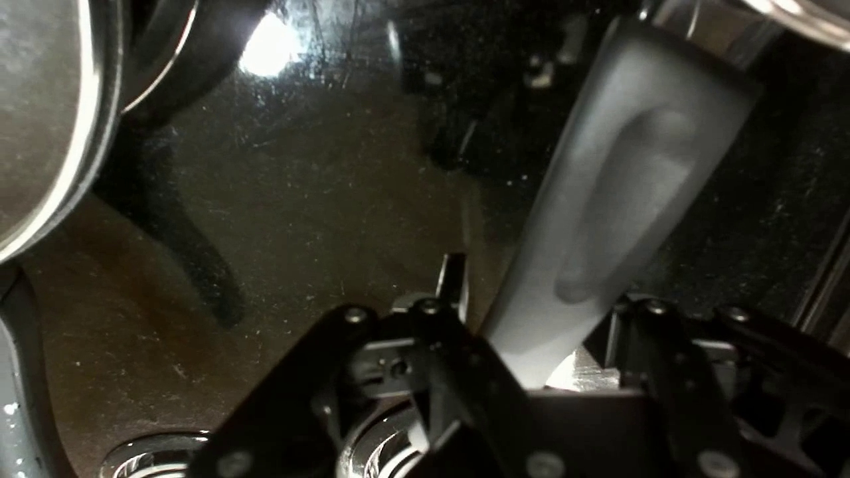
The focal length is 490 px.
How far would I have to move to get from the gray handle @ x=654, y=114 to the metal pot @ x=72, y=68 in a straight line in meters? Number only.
0.199

